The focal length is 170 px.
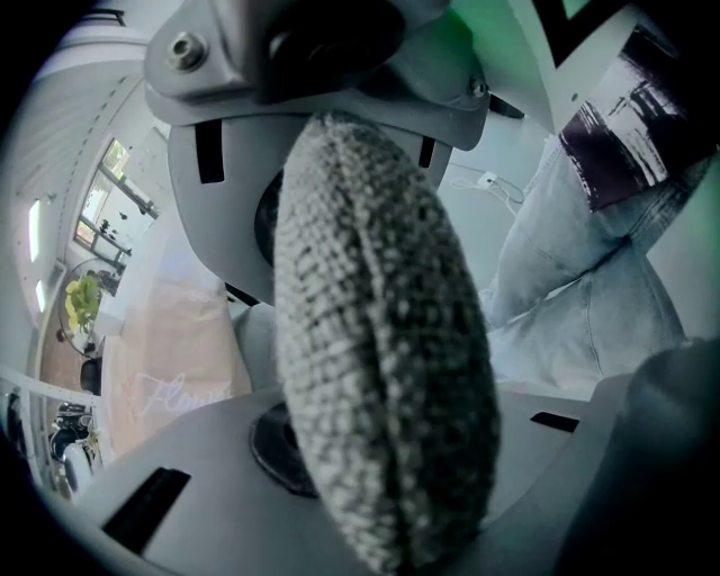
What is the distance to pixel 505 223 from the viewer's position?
3.019ft

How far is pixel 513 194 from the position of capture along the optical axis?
0.981 metres

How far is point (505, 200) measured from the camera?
0.969 metres
